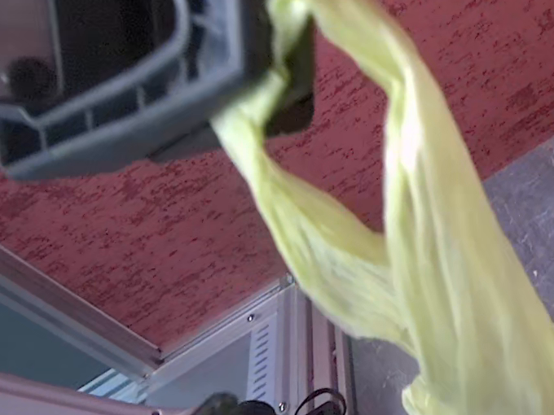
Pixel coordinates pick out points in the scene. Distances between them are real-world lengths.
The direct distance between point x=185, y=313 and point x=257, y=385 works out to 7 inches.
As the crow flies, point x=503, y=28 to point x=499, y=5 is 1 inch.
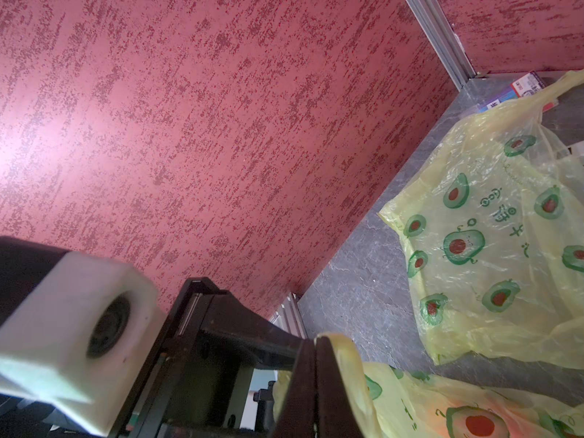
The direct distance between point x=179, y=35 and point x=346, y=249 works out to 22 inches.
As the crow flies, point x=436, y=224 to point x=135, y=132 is 24 inches.
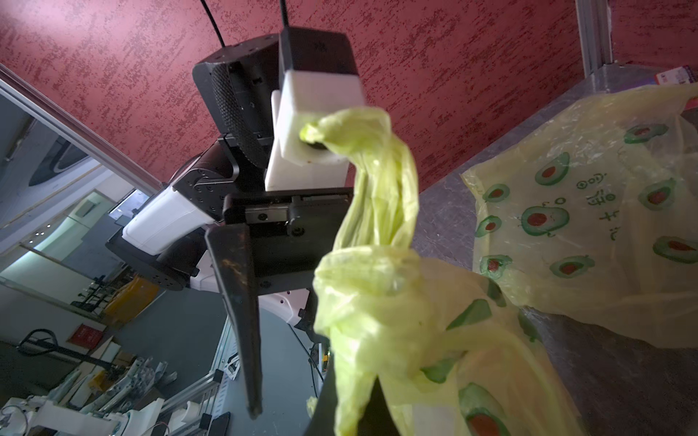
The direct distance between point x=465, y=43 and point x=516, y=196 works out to 13 inches.
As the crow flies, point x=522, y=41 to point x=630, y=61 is 9 inches.
